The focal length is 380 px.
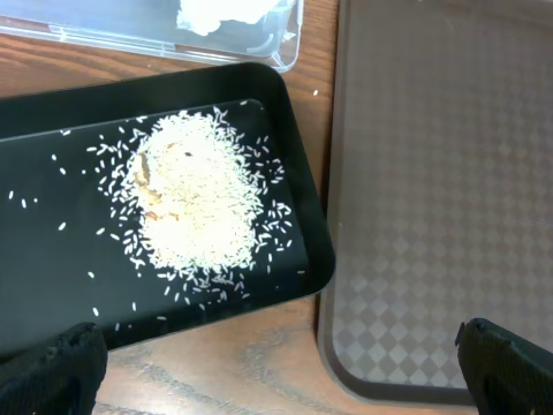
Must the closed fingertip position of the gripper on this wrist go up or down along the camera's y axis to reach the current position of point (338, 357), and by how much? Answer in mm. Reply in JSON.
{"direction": "down", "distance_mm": 82}

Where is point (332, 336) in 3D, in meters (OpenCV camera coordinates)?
(0.044, 0.100, 0.291)

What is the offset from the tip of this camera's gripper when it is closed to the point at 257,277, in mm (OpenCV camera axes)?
(-15, 21, 199)

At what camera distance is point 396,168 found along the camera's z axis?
336 mm

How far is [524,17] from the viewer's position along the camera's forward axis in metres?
0.41

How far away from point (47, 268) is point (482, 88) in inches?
16.60

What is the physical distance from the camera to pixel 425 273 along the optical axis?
12.41 inches

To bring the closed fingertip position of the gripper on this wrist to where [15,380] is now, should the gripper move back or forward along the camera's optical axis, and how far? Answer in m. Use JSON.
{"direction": "back", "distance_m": 0.027}

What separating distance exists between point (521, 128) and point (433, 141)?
0.328 feet

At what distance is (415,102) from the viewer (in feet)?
1.17

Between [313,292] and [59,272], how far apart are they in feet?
0.61

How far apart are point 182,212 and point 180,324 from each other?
84mm

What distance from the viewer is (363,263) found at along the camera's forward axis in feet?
1.02

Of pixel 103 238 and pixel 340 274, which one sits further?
pixel 340 274

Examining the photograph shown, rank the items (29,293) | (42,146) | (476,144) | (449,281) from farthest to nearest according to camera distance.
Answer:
1. (476,144)
2. (449,281)
3. (42,146)
4. (29,293)

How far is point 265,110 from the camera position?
33.0 cm

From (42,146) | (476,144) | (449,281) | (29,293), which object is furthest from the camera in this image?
(476,144)

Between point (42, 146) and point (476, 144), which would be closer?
point (42, 146)

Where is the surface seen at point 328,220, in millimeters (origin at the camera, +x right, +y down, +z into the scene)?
(44, 11, 313)

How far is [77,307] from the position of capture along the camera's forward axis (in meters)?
0.27

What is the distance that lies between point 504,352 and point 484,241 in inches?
11.35

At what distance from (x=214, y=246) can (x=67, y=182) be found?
0.12m

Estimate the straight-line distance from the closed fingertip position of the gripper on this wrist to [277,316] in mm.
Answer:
203

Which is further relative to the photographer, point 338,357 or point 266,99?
point 266,99

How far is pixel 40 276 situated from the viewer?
0.27 metres

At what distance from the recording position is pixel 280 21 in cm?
35.0

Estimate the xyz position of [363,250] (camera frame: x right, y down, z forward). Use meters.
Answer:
(0.073, 0.036, 0.312)
